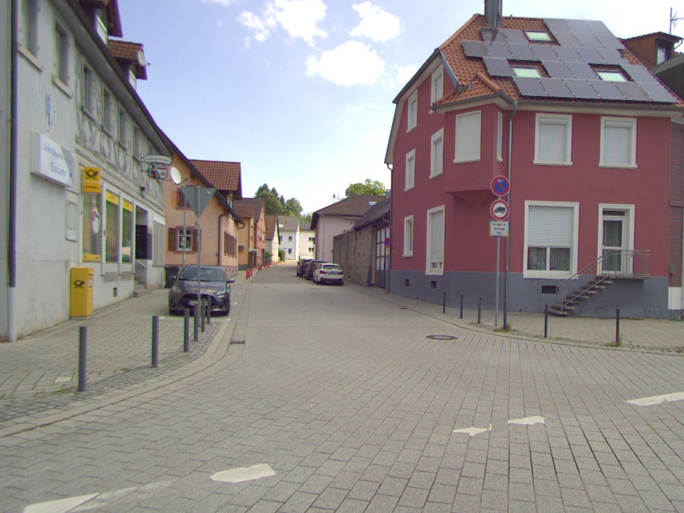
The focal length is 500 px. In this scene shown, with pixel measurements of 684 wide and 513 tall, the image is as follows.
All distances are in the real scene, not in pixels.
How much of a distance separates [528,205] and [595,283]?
12.1 ft

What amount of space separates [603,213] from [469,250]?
5.40 m

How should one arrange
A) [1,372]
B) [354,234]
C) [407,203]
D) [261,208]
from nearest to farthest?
[1,372]
[407,203]
[354,234]
[261,208]

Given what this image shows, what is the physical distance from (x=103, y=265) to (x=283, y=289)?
10.4 meters

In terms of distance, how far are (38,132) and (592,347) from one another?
12.4 meters

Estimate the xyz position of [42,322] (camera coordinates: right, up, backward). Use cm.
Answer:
(-660, -143, -1169)

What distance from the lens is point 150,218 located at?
79.6 feet

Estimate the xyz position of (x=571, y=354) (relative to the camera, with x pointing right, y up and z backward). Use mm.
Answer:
(4369, -1797, -9030)

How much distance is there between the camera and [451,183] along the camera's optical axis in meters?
18.7

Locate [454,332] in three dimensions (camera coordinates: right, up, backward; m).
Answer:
(2.80, -1.83, -12.07)

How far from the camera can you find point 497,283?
1826 centimetres

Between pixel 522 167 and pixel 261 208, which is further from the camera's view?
pixel 261 208

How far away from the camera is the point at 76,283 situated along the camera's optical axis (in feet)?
43.8

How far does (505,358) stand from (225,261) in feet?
104

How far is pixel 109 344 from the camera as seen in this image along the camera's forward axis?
31.0ft

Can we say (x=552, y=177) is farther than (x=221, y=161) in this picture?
No

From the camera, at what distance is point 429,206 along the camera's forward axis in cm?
2205

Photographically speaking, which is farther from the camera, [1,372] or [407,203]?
[407,203]

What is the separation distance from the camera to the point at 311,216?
2751 inches

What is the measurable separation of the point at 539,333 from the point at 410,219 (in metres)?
13.2

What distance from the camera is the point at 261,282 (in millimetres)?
31007

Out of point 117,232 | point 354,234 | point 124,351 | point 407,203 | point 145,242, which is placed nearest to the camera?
point 124,351

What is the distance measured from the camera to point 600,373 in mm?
7213
